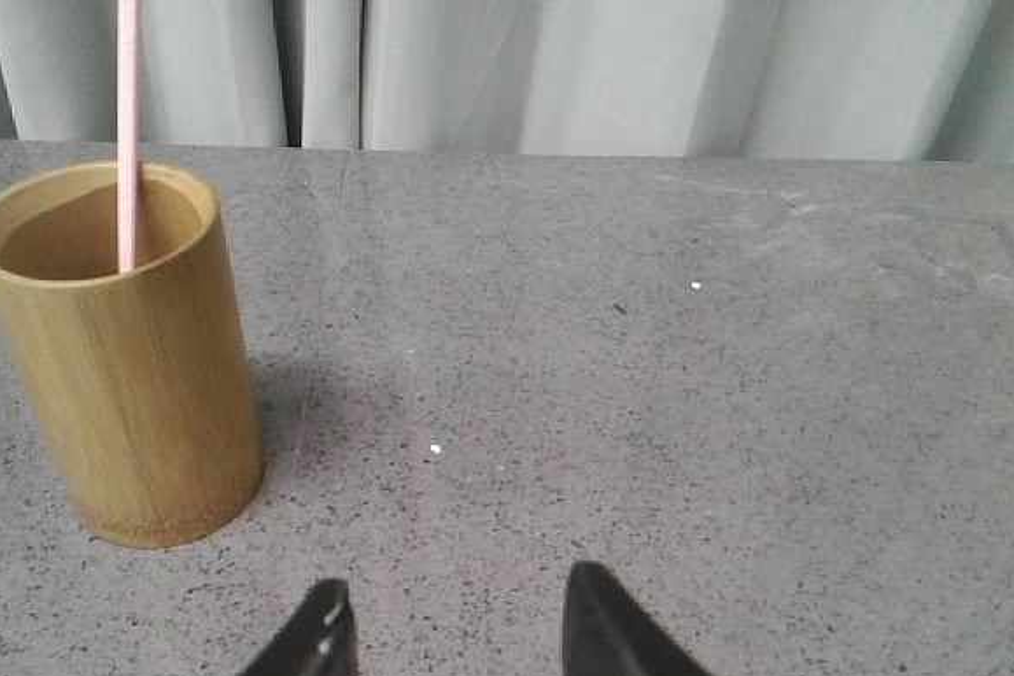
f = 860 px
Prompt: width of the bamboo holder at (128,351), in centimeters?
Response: around 7.5 centimeters

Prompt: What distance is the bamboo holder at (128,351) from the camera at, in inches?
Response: around 11.0 inches

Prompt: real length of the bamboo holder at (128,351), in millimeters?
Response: around 146 millimeters

